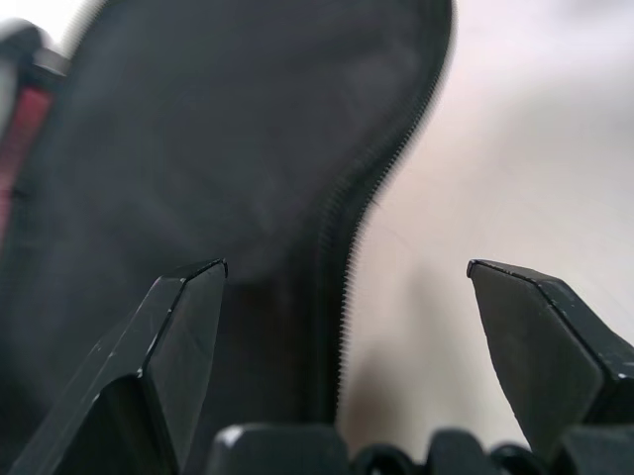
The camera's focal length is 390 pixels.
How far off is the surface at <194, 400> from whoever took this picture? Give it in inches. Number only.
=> 3.0
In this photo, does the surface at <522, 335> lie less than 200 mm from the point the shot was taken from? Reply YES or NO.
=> YES
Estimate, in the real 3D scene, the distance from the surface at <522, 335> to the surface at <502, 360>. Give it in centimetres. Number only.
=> 1.1
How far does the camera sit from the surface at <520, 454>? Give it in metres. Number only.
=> 0.055
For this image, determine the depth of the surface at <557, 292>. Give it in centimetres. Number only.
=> 7.3
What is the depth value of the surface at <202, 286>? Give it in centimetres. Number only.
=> 8.3
